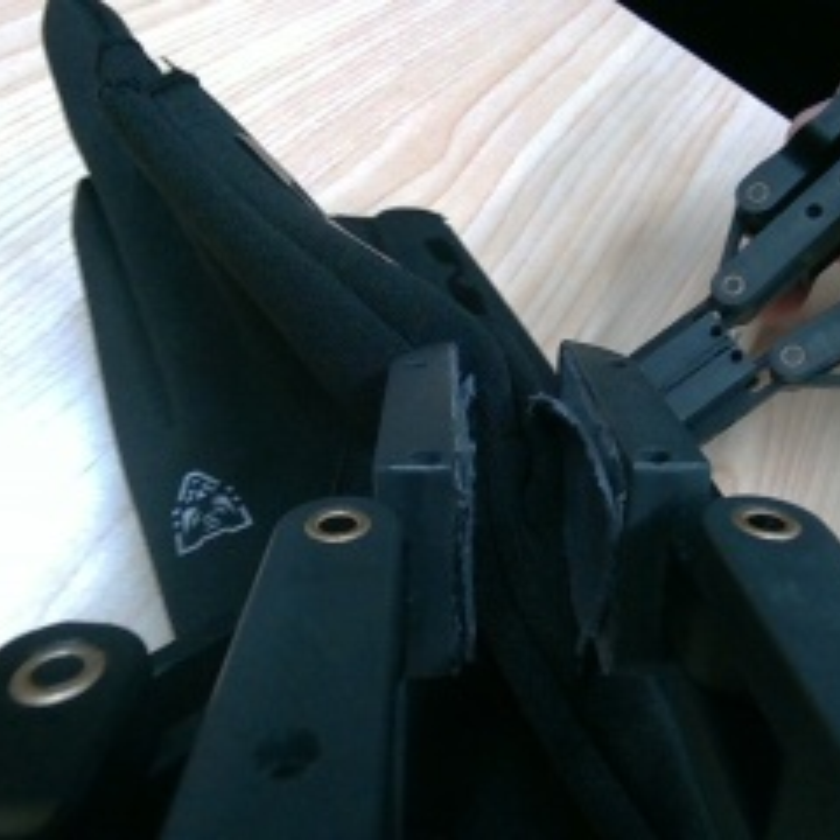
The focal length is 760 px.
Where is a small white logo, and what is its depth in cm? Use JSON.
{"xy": [211, 516], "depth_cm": 15.8}
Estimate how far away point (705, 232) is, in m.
0.268
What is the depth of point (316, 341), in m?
0.132
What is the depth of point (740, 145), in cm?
30.5
